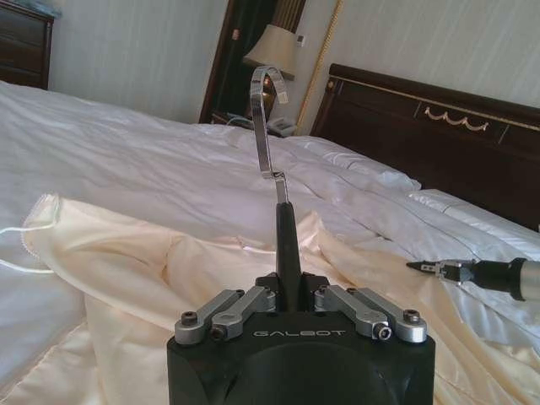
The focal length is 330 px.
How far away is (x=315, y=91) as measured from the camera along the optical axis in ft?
8.569

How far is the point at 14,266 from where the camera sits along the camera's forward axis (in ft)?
1.315

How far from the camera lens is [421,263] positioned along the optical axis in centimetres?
61.3

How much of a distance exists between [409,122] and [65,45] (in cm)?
289.7

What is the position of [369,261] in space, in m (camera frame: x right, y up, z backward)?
(0.194, -0.109, -0.664)

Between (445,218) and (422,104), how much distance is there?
1.079m

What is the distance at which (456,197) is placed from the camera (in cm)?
170.5

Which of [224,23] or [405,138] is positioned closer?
[405,138]

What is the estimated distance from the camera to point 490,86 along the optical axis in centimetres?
174.7

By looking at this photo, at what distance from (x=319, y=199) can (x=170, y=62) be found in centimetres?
306.1

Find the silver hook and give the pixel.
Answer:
(261, 135)

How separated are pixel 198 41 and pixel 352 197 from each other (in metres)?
3.139

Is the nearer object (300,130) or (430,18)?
(430,18)

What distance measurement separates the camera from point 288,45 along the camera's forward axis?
2.518 meters

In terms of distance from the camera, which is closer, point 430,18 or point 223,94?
point 430,18

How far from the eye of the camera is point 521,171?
160.8 centimetres

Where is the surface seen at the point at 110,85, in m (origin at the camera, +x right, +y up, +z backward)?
(-1.569, 1.180, -3.197)

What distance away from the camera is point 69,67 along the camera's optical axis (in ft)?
9.620
